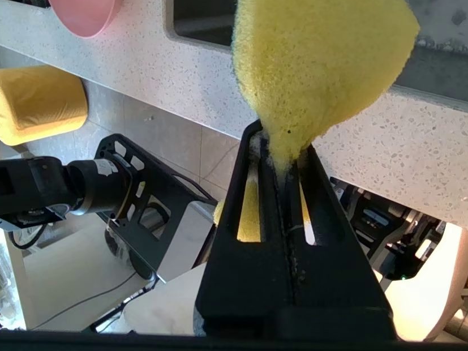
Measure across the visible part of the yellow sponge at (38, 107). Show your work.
Physical size ≈ 41.4 cm
Edge pixels: (29, 67), (45, 136)
Apparent size = √((45 − 29)² + (136 − 67)²) = 71 px
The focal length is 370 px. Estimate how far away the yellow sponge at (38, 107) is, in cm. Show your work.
Depth = focal length × physical size ÷ apparent size = 370 × 41.4 ÷ 71 = 215.7 cm
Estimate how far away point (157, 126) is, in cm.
194.6
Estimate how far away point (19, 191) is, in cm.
46.1
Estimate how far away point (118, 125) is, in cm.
216.0
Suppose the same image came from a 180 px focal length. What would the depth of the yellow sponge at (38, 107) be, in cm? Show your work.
Depth = focal length × physical size ÷ apparent size = 180 × 41.4 ÷ 71 = 105.0 cm
